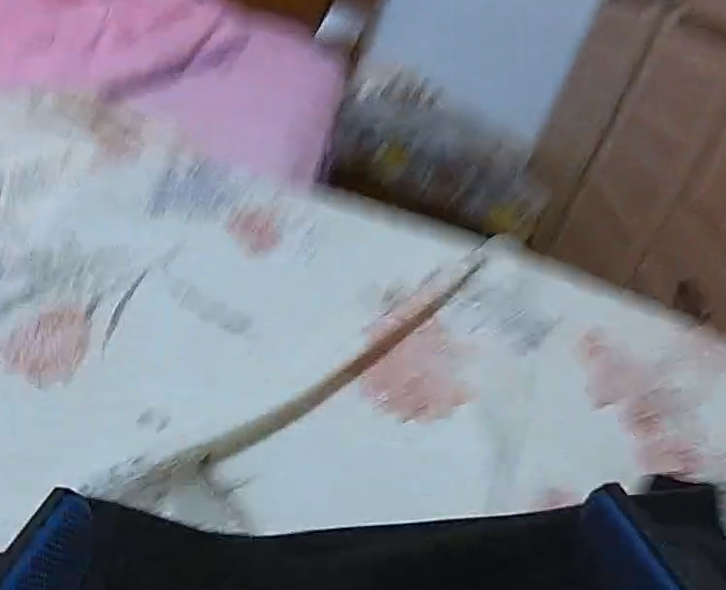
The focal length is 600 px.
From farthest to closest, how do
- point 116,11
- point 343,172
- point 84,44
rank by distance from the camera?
1. point 343,172
2. point 116,11
3. point 84,44

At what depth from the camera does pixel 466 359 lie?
0.358 m

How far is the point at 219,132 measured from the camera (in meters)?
0.803

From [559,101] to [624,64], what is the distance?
1.219 feet

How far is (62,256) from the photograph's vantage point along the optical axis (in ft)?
1.055

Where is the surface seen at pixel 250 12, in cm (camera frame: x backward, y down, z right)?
(-141.4, -73.8, -28.3)

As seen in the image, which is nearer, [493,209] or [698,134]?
[698,134]

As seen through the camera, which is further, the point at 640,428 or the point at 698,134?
the point at 698,134

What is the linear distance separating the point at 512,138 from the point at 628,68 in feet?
1.593

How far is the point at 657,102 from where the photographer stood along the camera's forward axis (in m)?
1.144

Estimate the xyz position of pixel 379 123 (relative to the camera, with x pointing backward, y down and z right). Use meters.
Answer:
(-1.397, -0.412, 0.041)

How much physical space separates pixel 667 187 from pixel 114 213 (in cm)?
103.6

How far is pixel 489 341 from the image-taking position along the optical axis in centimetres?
38.0

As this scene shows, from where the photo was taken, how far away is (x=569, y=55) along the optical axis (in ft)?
5.383

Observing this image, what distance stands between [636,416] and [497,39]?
1528 mm

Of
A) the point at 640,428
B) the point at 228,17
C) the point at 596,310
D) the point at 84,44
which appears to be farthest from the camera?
the point at 228,17

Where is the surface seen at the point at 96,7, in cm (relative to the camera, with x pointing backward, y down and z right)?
(-96.6, -55.7, -50.0)

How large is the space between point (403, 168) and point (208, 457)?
1269mm

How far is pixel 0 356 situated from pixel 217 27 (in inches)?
41.60

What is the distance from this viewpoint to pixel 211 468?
0.798 feet

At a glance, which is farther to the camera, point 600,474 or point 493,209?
point 493,209

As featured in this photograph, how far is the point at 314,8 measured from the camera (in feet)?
4.699

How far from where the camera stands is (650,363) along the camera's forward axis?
0.434m
